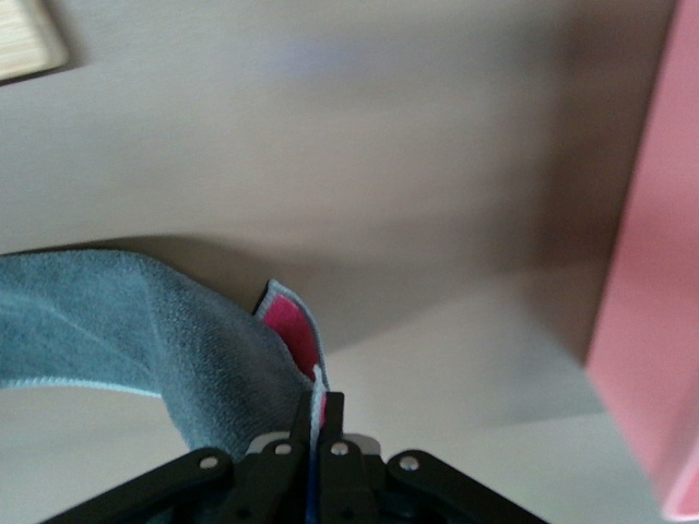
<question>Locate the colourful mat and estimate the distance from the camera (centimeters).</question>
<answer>This image doesn't seem to have a colourful mat in it.</answer>
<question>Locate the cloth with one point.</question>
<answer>(131, 328)</answer>
